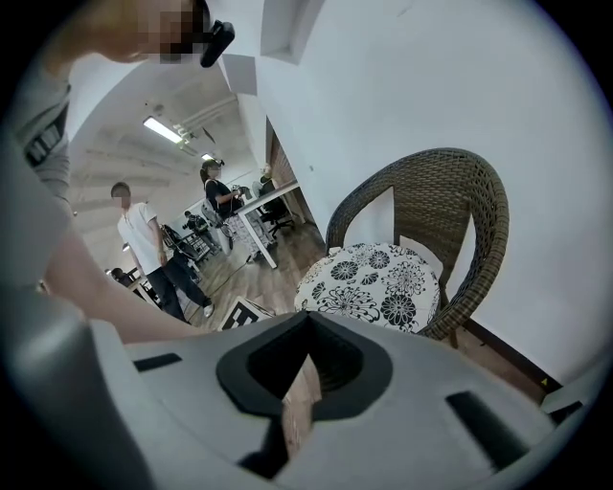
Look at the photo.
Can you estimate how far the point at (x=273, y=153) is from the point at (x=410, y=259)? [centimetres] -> 261.2 centimetres.
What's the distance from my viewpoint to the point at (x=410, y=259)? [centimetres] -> 39.6 centimetres.
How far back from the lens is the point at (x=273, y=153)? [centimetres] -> 224.7 centimetres.
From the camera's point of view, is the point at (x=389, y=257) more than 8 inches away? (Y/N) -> Y.
